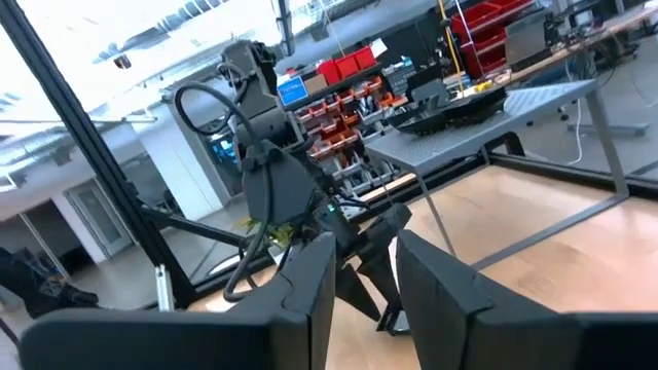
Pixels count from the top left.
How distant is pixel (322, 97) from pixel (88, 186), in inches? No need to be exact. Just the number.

145

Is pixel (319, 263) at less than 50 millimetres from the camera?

no

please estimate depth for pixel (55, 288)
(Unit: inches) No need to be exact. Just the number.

27

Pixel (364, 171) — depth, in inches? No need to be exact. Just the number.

91

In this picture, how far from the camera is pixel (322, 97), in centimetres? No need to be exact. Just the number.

217

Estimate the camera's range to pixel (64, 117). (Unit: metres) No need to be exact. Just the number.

0.59

